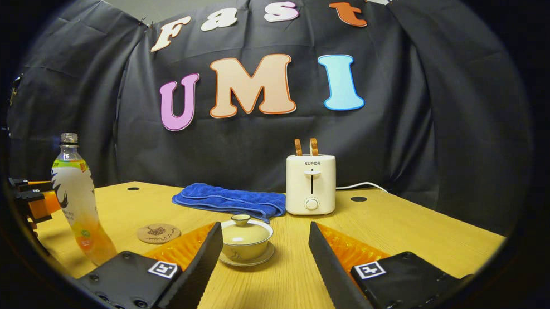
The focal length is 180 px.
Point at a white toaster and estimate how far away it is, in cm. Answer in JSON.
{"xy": [309, 169], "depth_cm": 41.0}
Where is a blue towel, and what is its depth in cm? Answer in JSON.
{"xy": [262, 205], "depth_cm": 43.7}
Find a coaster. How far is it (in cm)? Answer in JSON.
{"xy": [155, 233], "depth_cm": 26.1}
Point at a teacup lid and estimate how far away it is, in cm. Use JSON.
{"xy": [244, 233], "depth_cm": 20.8}
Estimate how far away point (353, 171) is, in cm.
64.1
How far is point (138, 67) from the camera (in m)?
0.828
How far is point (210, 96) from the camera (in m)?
0.785
